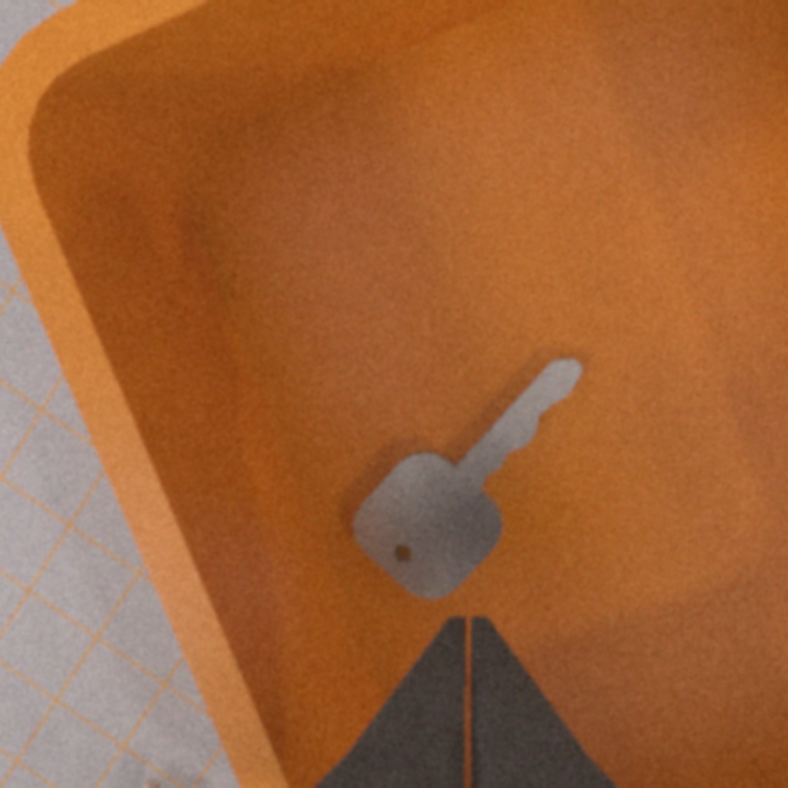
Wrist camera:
> Does the hand's line of travel pass the key at (452, 497) at a distance of 3 cm or less?
yes
> Does the end effector have to travel left to line up with the bin at (743, 427)?
no
> do i go right to grab the surface at (95, 710)?
no
